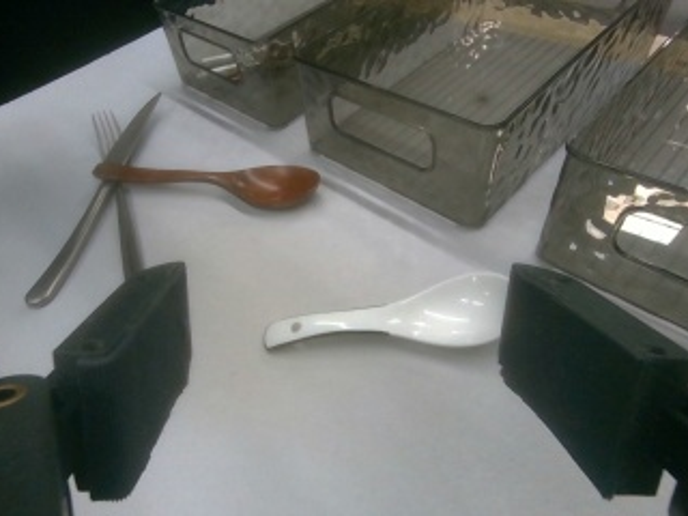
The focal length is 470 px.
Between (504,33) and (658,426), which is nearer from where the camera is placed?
(658,426)

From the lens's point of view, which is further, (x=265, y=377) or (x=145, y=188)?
(x=145, y=188)

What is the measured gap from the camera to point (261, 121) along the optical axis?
0.394 metres

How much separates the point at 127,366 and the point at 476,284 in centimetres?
21.4

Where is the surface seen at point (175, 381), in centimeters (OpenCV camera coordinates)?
(-3.3, 2.4, 8.8)

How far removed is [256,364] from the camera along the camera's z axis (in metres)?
0.249

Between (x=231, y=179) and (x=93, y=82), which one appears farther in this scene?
(x=93, y=82)

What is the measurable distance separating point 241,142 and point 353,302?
18.6 cm

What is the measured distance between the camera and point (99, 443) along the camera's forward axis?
6.4 cm

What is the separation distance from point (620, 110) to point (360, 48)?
7.30 inches

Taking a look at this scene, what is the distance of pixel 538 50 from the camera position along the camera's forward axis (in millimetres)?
428

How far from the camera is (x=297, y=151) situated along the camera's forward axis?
36.7 centimetres

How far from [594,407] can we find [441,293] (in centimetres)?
18.0

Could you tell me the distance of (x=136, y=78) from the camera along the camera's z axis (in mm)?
466

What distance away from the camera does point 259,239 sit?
30.9 centimetres

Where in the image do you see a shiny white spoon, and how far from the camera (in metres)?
(405,317), 0.250 metres

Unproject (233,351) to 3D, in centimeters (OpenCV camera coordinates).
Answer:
(-6.2, 5.2, 25.5)

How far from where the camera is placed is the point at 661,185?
0.206 m
